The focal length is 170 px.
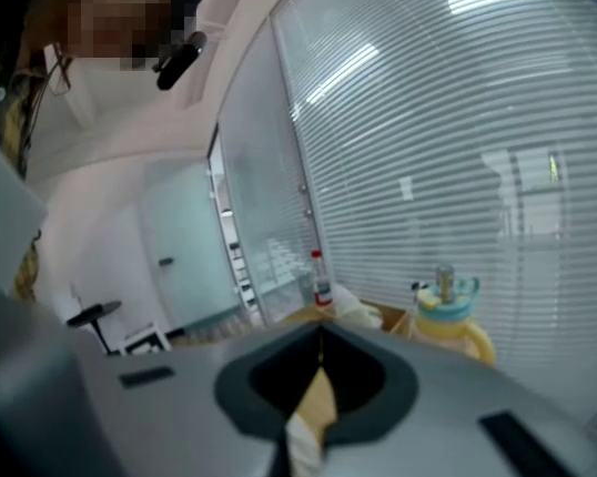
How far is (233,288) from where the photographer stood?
235.9 cm

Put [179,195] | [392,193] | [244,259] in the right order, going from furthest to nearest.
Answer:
[179,195]
[244,259]
[392,193]

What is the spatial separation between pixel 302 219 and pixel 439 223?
1.680ft

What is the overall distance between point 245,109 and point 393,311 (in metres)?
1.40

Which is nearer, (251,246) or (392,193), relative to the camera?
(392,193)

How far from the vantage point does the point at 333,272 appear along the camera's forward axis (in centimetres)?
64.2

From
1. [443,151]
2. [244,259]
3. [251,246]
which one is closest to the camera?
[443,151]

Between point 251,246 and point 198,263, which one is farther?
point 198,263

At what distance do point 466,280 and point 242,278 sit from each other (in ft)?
8.38

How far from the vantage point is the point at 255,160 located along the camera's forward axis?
3.203ft

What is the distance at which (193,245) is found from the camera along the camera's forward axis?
2.15 m

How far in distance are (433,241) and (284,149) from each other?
688 mm

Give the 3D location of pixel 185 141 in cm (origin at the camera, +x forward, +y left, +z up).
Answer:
(219.8, 178.7, 150.5)

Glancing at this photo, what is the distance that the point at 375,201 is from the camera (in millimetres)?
438

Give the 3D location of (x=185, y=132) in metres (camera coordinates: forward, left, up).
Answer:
(2.198, 1.827, 1.675)

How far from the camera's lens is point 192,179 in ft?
7.30

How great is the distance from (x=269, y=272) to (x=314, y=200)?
2.286 feet

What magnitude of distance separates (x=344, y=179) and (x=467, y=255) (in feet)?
1.33

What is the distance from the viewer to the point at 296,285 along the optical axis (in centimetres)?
87.5

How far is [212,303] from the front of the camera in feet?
7.10

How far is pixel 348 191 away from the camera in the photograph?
50.6cm

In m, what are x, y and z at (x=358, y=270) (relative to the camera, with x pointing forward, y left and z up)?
(0.537, -0.204, -0.108)

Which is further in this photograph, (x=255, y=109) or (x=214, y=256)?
(x=214, y=256)
